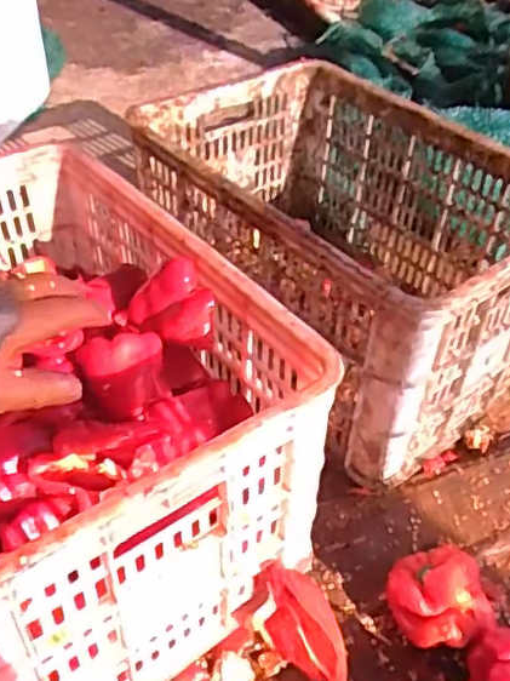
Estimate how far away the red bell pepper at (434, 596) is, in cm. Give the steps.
Endpoints: (386, 601), (490, 602)
Actual size ≈ 10.2 cm
Size in pixels = √((490 - 386)² + (602 - 601)²) = 104 px
Focal length ≈ 690 px
Depth = focal length × actual size / size in pixels = 690 × 10.2 / 104 = 67.7 cm
